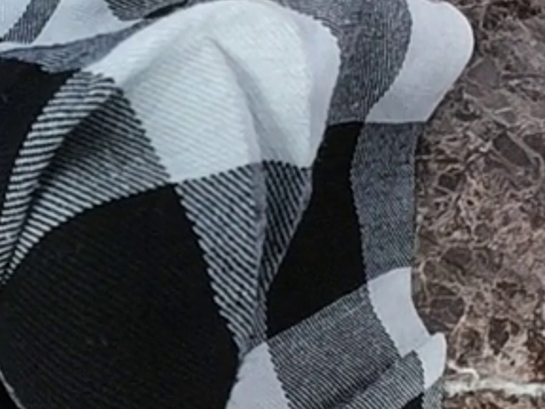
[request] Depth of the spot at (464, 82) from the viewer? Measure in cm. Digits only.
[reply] 17.3
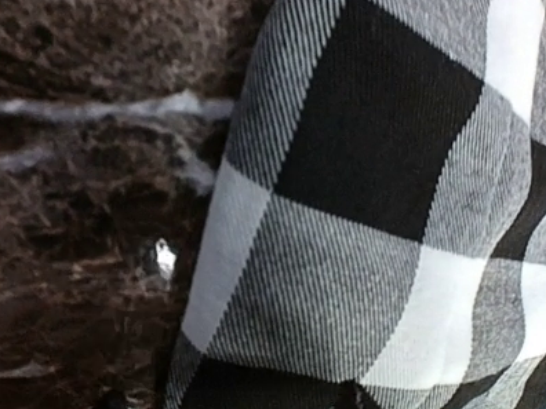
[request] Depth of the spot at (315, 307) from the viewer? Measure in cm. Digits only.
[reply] 9.7
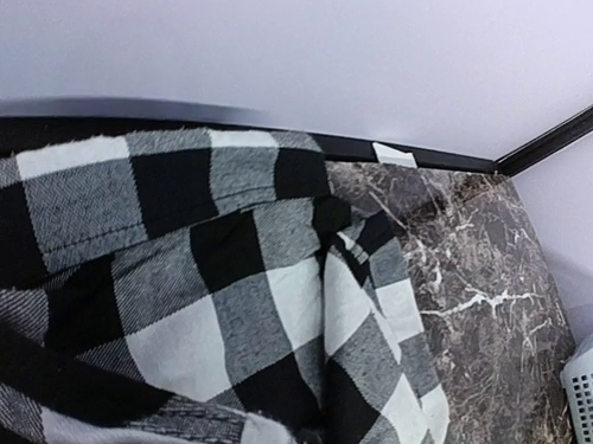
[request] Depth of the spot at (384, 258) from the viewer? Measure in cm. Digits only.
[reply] 24.5
